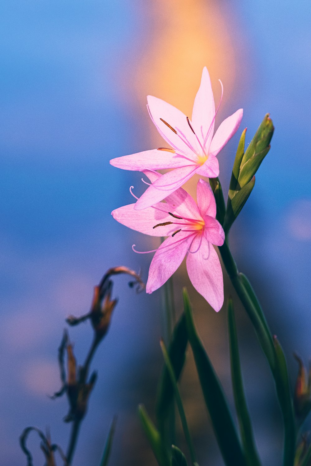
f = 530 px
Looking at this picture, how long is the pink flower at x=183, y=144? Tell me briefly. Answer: Measured end to end, the pink flower at x=183, y=144 is approximately 6.2 cm.
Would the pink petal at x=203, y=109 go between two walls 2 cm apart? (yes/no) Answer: yes
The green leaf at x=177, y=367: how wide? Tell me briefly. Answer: In reality, the green leaf at x=177, y=367 is 1.0 cm wide.
